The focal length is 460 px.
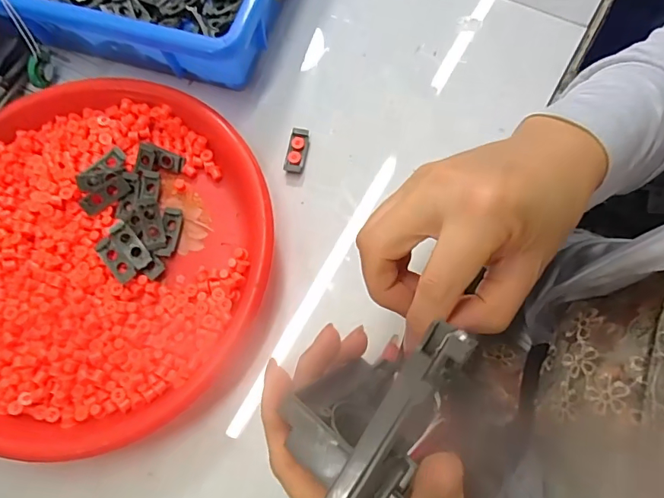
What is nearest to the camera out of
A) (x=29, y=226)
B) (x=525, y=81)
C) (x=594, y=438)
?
(x=594, y=438)

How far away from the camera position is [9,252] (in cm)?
31.5

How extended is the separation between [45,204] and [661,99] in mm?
395

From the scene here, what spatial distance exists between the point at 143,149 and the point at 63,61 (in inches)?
5.49

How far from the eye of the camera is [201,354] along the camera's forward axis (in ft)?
0.962

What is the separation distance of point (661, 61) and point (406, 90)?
0.530ft

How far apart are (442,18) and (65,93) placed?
0.984 ft

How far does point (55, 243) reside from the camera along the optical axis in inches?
12.33

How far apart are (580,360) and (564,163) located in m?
0.154

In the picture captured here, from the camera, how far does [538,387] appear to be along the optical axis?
327 mm

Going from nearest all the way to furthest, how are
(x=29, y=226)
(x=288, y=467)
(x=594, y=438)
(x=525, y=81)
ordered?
(x=288, y=467), (x=594, y=438), (x=29, y=226), (x=525, y=81)

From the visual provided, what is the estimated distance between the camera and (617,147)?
9.23 inches

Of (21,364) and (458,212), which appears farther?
(21,364)

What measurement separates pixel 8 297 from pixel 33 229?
50 mm

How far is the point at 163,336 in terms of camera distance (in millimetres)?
299

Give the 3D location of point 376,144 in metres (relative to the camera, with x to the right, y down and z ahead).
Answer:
(0.033, -0.079, 0.347)

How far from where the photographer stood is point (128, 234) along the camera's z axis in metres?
0.316

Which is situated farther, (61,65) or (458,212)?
(61,65)

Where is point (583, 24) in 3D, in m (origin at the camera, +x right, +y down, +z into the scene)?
(0.199, -0.178, 0.372)

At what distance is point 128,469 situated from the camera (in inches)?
11.26

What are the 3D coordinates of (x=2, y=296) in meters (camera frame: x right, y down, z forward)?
(-0.227, 0.033, 0.307)

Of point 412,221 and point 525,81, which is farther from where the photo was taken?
point 525,81

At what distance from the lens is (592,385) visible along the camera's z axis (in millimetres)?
290
